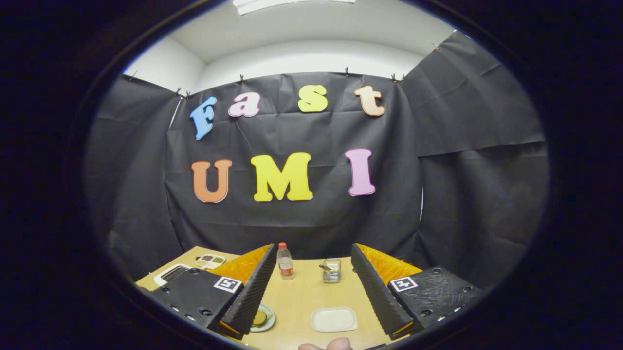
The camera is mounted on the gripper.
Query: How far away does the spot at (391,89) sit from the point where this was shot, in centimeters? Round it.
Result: 89 cm.
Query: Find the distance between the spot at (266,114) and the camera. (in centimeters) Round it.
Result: 90 cm.
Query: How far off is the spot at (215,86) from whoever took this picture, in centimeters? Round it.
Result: 89 cm.
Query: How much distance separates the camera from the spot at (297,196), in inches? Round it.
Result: 36 in.
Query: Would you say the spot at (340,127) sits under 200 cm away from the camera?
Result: Yes.
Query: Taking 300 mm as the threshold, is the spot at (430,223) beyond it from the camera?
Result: Yes.
